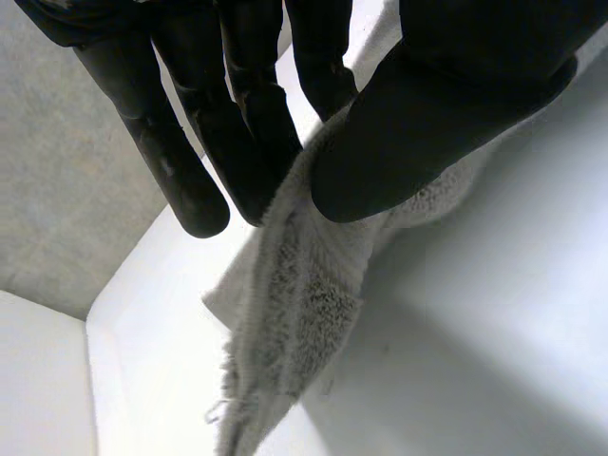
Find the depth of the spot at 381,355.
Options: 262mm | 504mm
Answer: 262mm
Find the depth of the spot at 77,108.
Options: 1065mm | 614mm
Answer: 614mm
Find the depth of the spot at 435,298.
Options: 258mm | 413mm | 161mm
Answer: 258mm
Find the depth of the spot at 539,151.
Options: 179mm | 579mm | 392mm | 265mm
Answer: 265mm
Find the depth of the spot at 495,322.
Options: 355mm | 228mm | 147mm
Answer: 228mm
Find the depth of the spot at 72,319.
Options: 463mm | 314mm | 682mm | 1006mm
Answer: 682mm
